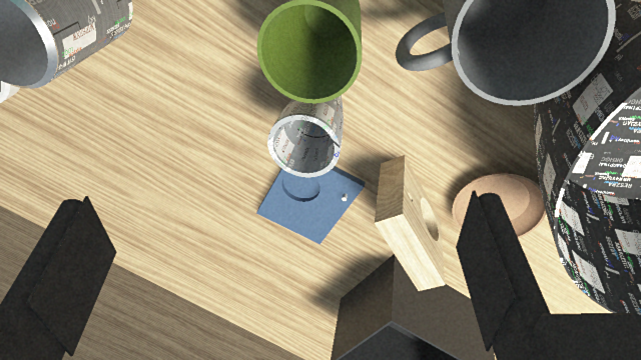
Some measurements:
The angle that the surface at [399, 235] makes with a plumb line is 90°.
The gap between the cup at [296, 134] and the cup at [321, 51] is 14 millimetres.
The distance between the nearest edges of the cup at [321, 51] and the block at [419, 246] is 115 millimetres.
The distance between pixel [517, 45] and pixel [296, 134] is 180 millimetres.
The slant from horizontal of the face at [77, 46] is 90°.
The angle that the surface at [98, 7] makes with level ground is 90°.
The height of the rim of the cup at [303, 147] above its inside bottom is 85 millimetres.
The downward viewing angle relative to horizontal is 52°.
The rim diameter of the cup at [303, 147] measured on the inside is 47 millimetres.
